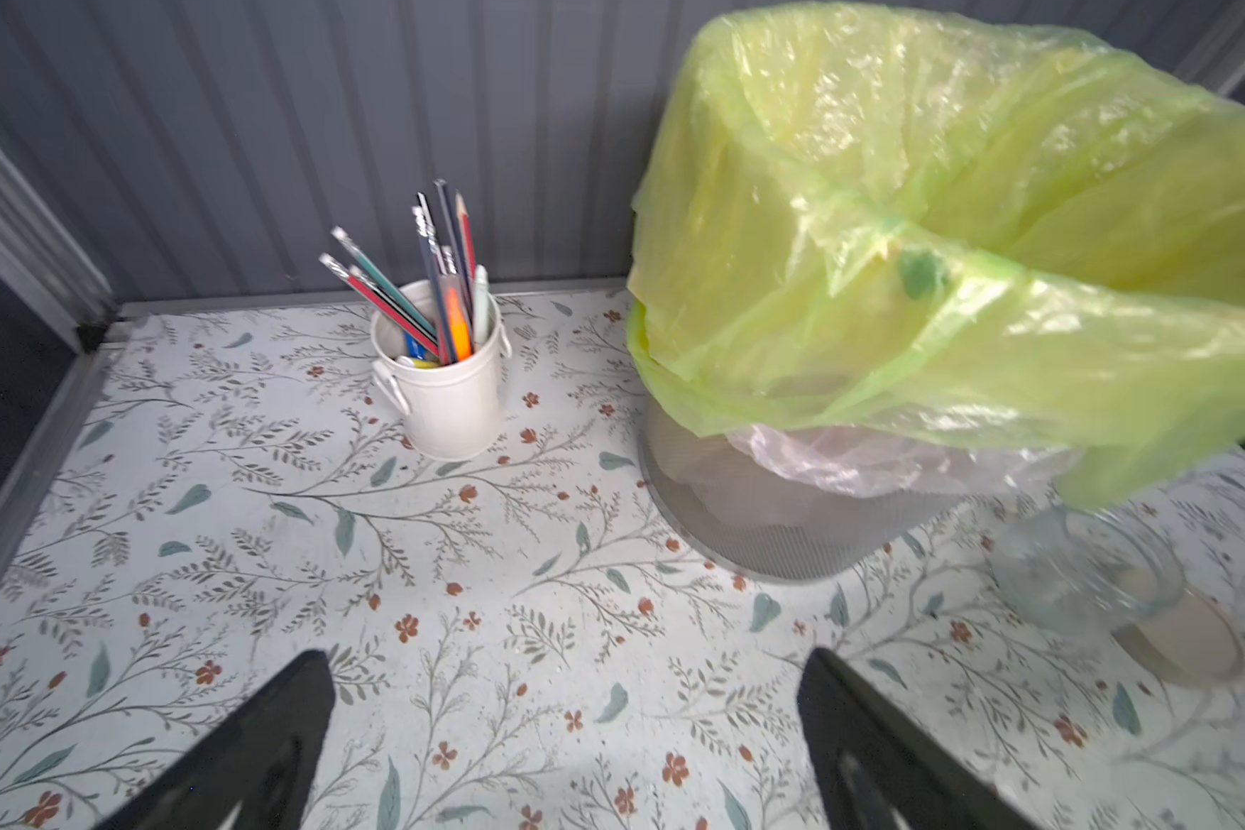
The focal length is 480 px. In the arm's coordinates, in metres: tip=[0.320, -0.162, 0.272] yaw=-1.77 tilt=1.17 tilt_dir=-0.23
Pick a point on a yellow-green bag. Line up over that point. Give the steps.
Yellow-green bag: at (940, 206)
Spot straight below the gripper: (538, 780)
Offset right in the picture ≈ 0.255 m
Offset up in the picture ≈ 0.273 m
Picture right, in the arm's axes = (cos(yaw), sin(yaw)) = (cos(-1.77), sin(-1.77)) = (-0.198, -0.980)
Picture up, in the arm's axes = (-sin(yaw), cos(yaw)) = (0.980, -0.198)
Move = offset right × picture right + offset up × picture up = 0.255 × (-0.198, -0.980) + 0.273 × (0.980, -0.198) = (0.217, -0.304) m
New position = tip + move = (0.320, -0.162) + (0.217, -0.304) = (0.537, -0.466) m
Length of the move = √(0.217² + (-0.304)²) = 0.374 m
Already lined up (within 0.02 m)? 0.374 ≥ 0.02, so no
